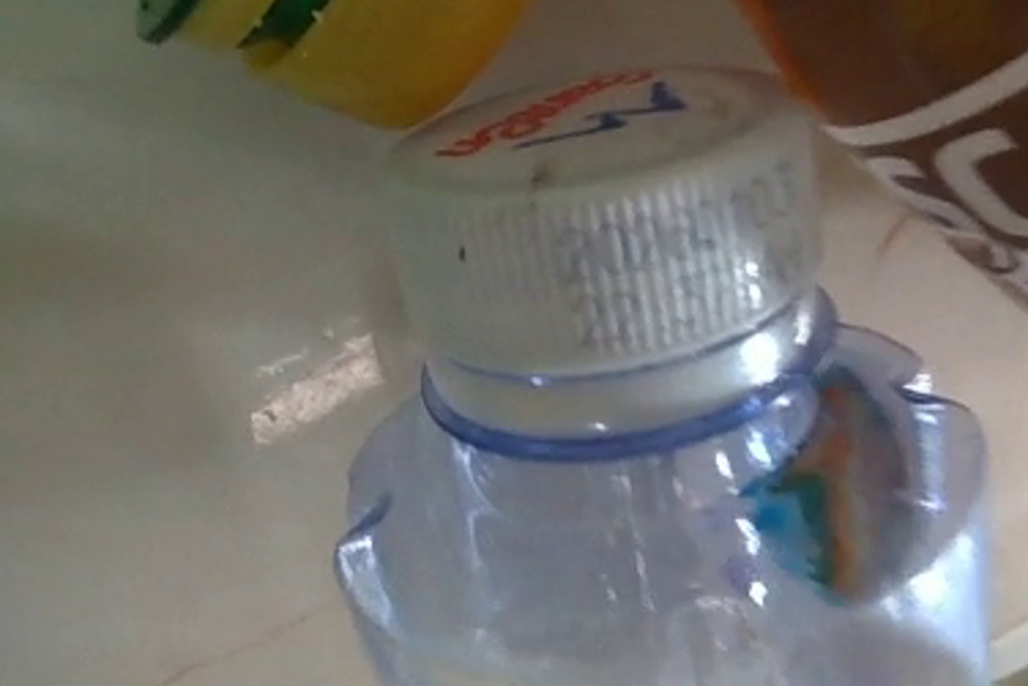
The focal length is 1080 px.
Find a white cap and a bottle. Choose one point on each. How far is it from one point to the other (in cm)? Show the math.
White cap: at (605, 225), depth ≈ 6.8 cm
Bottle: at (660, 558), depth ≈ 7.9 cm
Difference across the image ≈ 2.3 cm
Depth difference = 7.9 - 6.8 = 1.1 cm
Total distance = √(difference across the image² + depth difference²) = √(2.3² + 1.1²) = 2.5 cm
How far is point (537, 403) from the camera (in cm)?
7.5
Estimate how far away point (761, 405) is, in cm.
7.6
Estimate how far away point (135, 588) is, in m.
0.123
